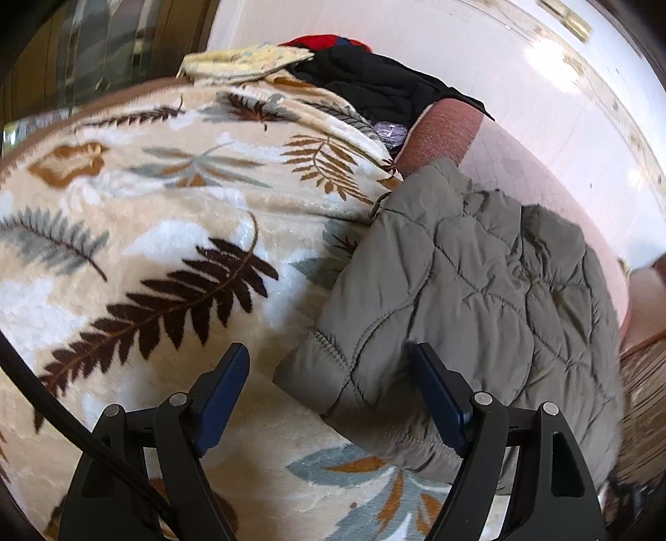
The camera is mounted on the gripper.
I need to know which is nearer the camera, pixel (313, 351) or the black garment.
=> pixel (313, 351)
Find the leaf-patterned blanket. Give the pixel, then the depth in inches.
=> (166, 232), 6.1 inches
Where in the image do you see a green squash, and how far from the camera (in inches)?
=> green squash not visible
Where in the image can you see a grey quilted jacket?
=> (470, 300)
